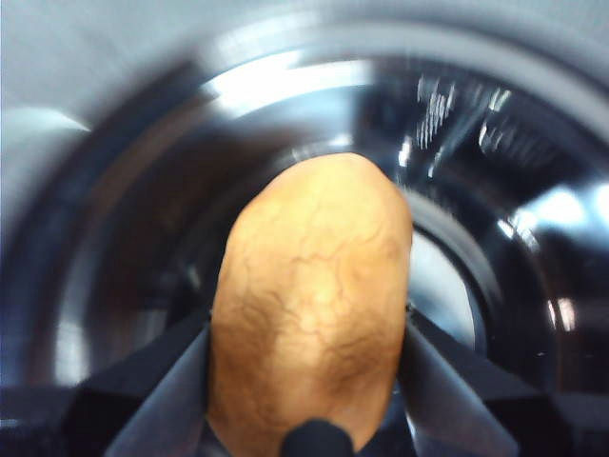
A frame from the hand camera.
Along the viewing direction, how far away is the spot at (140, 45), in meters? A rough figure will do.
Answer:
0.30
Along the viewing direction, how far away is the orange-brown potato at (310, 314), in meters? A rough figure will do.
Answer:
0.09
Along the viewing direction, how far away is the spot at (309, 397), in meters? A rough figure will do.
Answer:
0.08
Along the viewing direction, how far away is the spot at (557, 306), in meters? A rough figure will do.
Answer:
0.19
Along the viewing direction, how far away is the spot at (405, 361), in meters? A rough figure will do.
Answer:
0.12
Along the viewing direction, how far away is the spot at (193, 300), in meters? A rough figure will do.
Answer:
0.21
